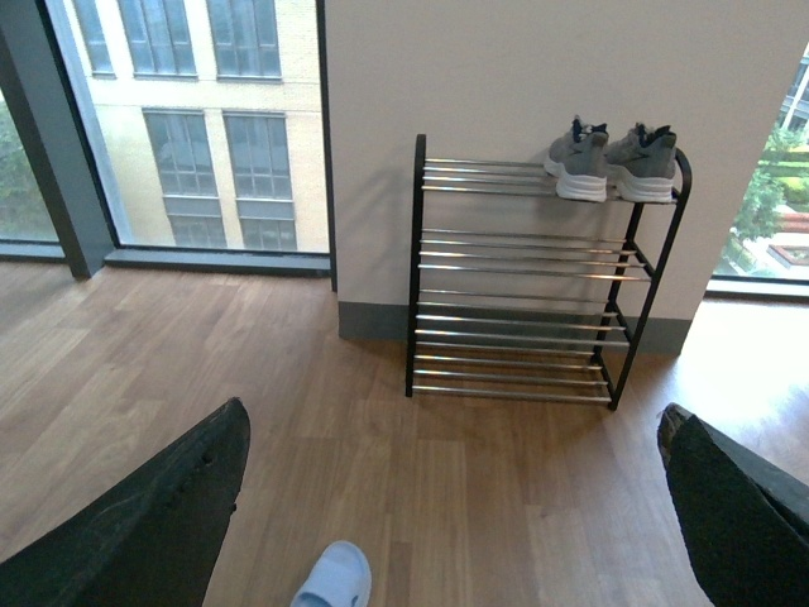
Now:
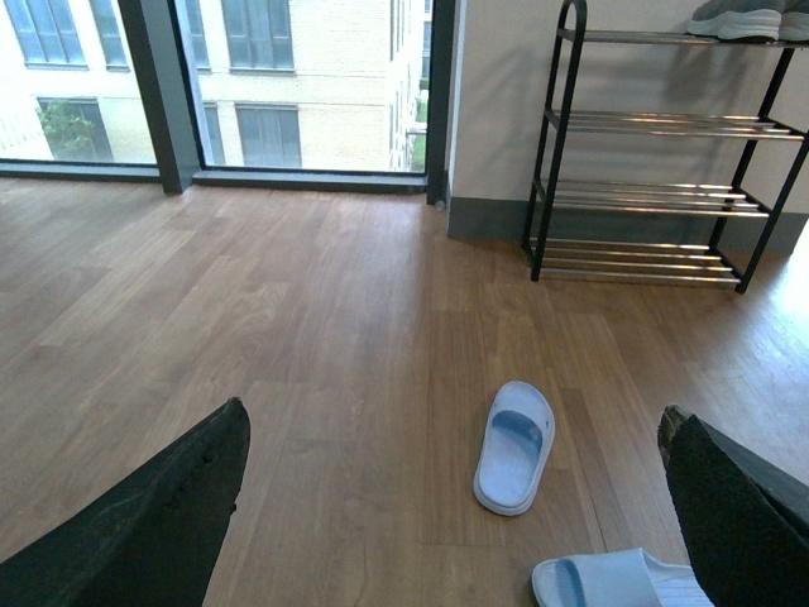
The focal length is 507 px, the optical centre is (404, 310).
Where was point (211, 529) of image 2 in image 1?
on the gripper
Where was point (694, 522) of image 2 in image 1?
on the gripper
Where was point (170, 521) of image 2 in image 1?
on the gripper
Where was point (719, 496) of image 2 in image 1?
on the gripper
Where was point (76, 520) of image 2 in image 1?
on the gripper
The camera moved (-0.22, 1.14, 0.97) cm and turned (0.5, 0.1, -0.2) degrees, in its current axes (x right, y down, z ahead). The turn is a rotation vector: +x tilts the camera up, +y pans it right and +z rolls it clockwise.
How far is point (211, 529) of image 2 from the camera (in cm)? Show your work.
Same point in image 1: it moves with the camera, so can't triangulate
Depth ≈ 8.6 cm
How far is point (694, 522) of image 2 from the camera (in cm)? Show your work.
Same point in image 1: it moves with the camera, so can't triangulate
Depth ≈ 8.7 cm
